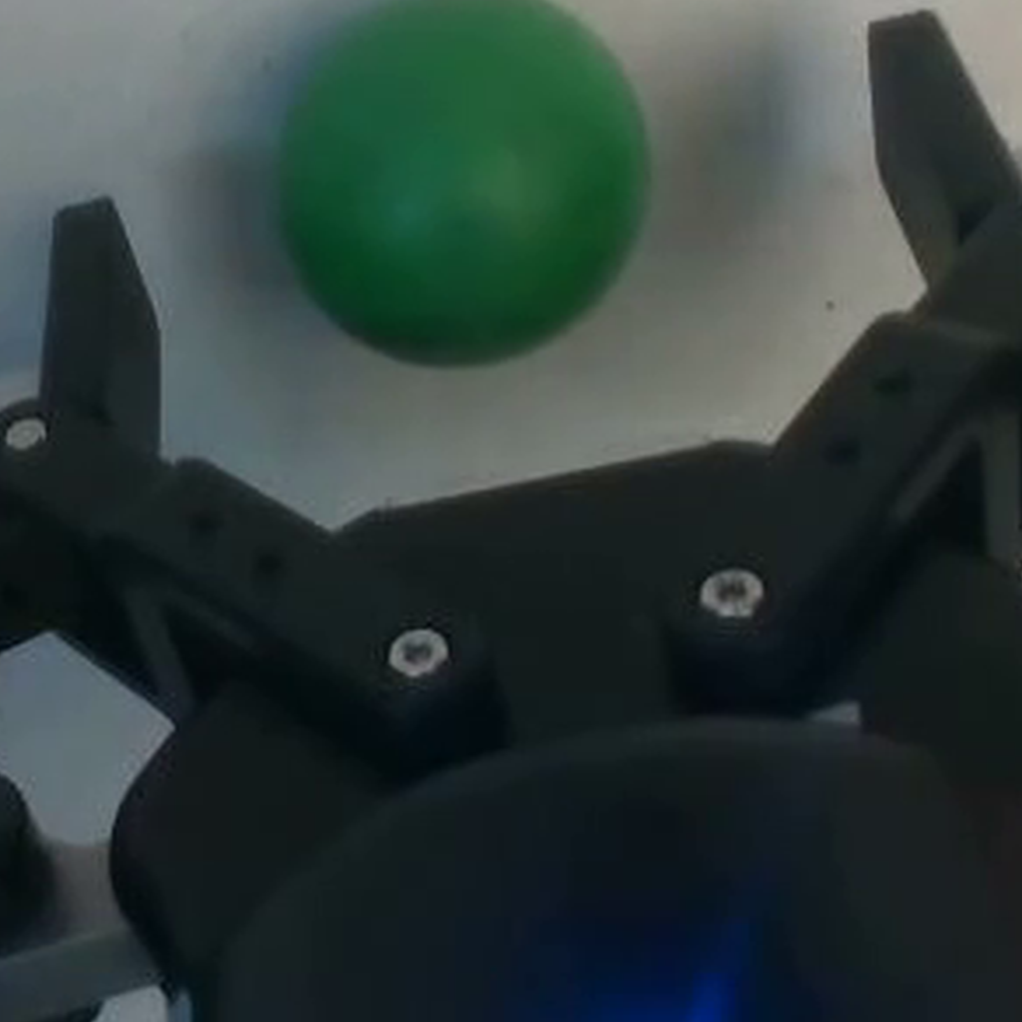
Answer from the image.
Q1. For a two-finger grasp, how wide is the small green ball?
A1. 40 mm

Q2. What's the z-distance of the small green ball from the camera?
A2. 219 mm

